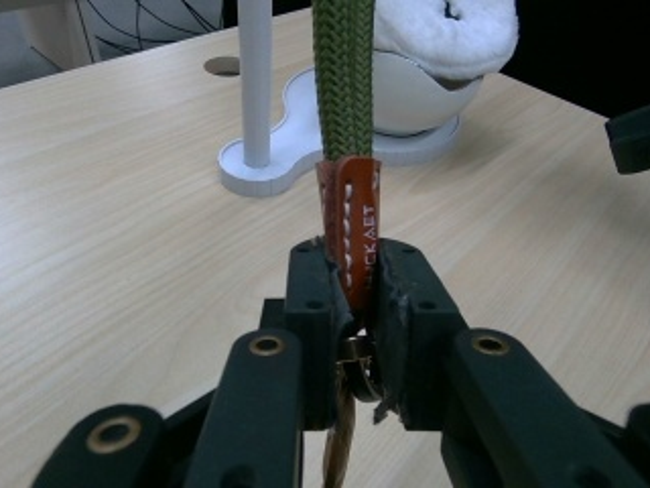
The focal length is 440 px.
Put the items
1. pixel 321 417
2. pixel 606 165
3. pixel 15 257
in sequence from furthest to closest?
pixel 606 165 > pixel 15 257 > pixel 321 417

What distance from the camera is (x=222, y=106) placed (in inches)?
15.79

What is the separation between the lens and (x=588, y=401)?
0.784 ft

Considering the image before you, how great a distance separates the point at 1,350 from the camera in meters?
0.221

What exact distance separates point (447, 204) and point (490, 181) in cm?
5.5

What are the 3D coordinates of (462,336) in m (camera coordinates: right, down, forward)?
(0.023, 0.015, 0.073)

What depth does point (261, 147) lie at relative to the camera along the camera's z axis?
315 mm

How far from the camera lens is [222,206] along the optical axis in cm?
31.1

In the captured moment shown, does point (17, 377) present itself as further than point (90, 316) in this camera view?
No

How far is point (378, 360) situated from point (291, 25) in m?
0.554

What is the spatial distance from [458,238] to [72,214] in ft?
0.870

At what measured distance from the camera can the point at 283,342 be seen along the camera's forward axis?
71 millimetres

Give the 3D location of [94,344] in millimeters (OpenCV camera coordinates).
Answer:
(-121, 53, 229)

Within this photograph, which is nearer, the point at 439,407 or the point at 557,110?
the point at 439,407

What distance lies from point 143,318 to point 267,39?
0.583ft

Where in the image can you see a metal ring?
(356,369)

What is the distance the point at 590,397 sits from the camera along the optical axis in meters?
0.241

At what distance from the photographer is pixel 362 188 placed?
0.294ft
